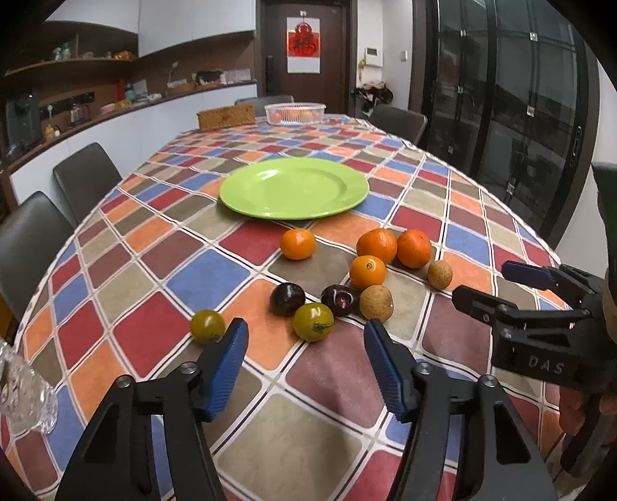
Prompt: How wide do my fingers need to spread to hold the yellow-green fruit at pixel column 313, row 319, in centimetres? Digits only.
Response: 2.8

Prompt: Which one is farther, camera-wise: the yellow-green fruit at pixel column 313, row 319 or the green plate at pixel column 284, row 188?
Response: green plate

Prompt: Find the distance between the wicker box at pixel column 241, row 113 and the yellow-green fruit at pixel column 313, row 319. (Unit: centimetres) Digits only.
Response: 101.0

